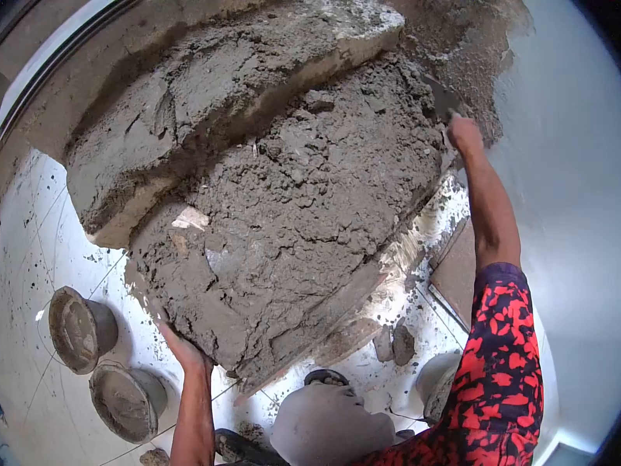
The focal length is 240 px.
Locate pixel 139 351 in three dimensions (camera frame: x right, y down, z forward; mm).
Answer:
(-495, 346, 505)

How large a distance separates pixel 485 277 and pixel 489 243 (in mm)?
60

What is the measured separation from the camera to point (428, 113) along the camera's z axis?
546mm

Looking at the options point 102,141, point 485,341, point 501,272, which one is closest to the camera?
point 485,341

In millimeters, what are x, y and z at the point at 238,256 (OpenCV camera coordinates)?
(-126, 42, 407)

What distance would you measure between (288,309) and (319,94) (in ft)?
1.408

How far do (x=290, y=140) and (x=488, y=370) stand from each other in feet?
1.560

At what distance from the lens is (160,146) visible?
31.6 centimetres

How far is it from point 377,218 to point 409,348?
15.02 inches

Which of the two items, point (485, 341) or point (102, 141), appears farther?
point (102, 141)

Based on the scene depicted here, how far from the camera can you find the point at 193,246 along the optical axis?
0.401 m

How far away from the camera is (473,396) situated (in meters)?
0.134

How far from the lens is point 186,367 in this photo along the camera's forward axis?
0.313 metres

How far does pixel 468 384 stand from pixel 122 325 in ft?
2.668

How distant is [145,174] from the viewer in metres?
0.325

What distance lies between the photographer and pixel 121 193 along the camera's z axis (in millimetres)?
306

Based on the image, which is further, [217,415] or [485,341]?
[217,415]

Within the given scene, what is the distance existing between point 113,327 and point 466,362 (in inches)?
33.01

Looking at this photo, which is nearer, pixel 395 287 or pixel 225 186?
pixel 225 186

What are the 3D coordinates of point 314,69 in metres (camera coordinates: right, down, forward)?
(0.015, -0.354, 0.429)

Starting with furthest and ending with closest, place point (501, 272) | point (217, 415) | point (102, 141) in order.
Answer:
point (217, 415), point (102, 141), point (501, 272)

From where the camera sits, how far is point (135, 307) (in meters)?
0.530

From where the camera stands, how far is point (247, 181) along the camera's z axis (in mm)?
435
